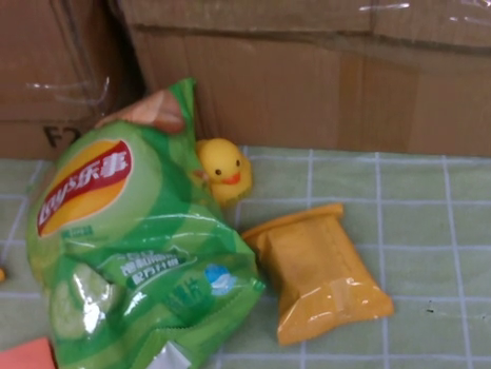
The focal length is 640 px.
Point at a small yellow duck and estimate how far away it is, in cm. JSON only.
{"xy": [223, 170], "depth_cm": 40.7}
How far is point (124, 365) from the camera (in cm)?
32.3
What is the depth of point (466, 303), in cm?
39.1
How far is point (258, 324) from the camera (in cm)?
38.0
